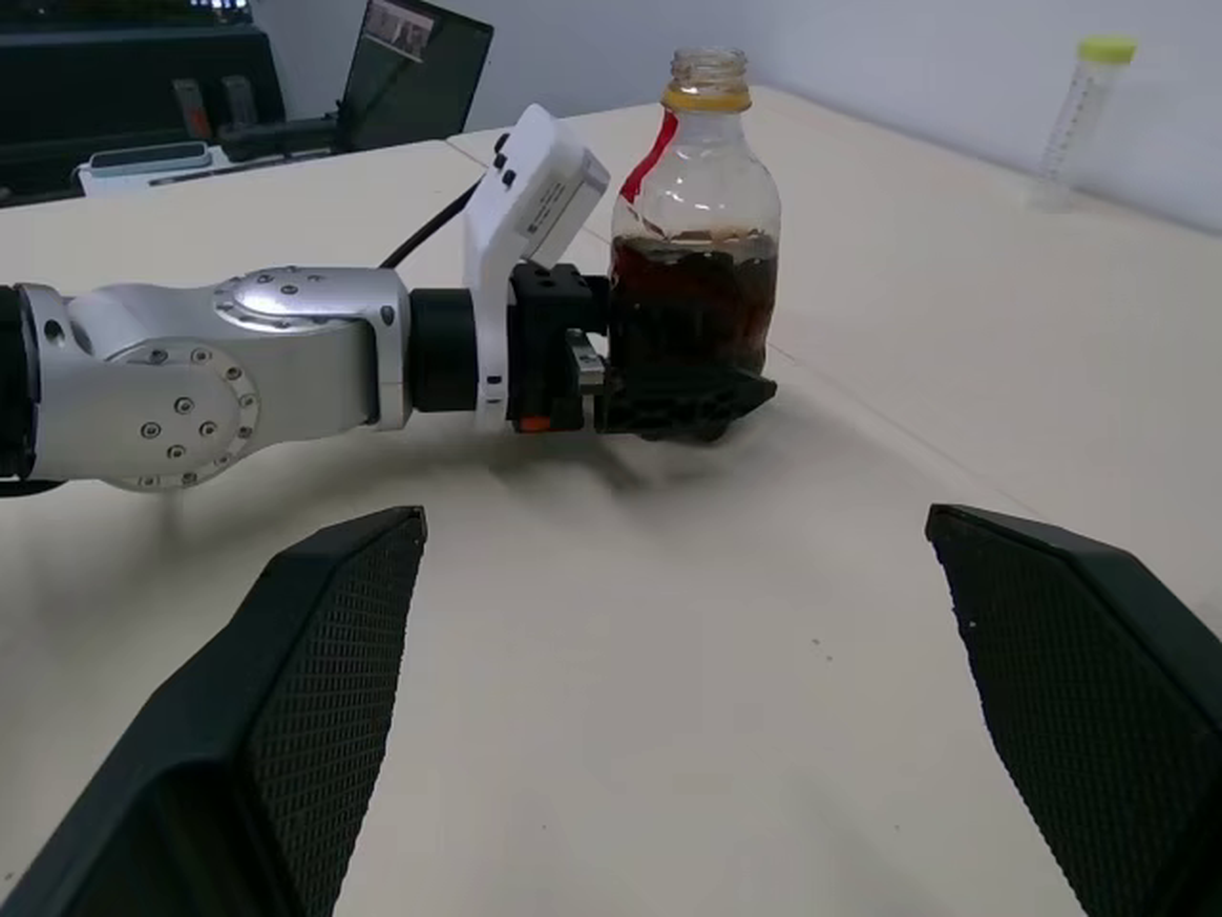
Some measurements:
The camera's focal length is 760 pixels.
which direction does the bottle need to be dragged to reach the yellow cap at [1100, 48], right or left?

Right

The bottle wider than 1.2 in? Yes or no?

Yes

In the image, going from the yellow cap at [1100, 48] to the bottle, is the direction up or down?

Down

